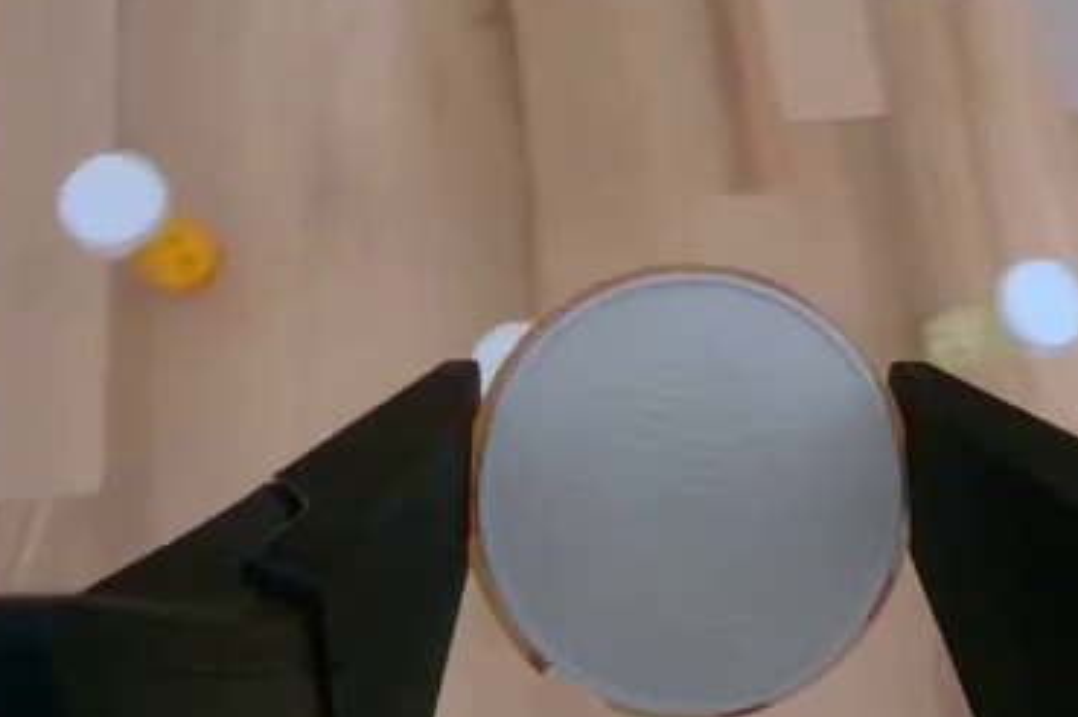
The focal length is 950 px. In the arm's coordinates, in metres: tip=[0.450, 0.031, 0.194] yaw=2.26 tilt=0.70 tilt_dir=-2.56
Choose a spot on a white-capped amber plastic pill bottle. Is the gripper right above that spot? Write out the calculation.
White-capped amber plastic pill bottle: pixel (683, 491)
Where the gripper would land: (698, 400)
Offset right in the image ≈ -0.003 m
Offset up in the image ≈ -0.010 m
Image right, in the arm's axes = (cos(yaw), sin(yaw)) = (cos(2.26), sin(2.26)) = (-0.636, 0.772)
Image up, in the arm's axes = (-sin(yaw), cos(yaw)) = (-0.772, -0.636)
Move = offset right × image right + offset up × image up = -0.003 × (-0.636, 0.772) + (-0.010) × (-0.772, -0.636) = (0.010, 0.004) m
Goal = tip + move = (0.450, 0.031) + (0.010, 0.004) = (0.460, 0.035) m
Length of the move = √(0.010² + 0.004²) = 0.011 m
Lined up (within 0.02 m)? 0.011 < 0.02, so yes
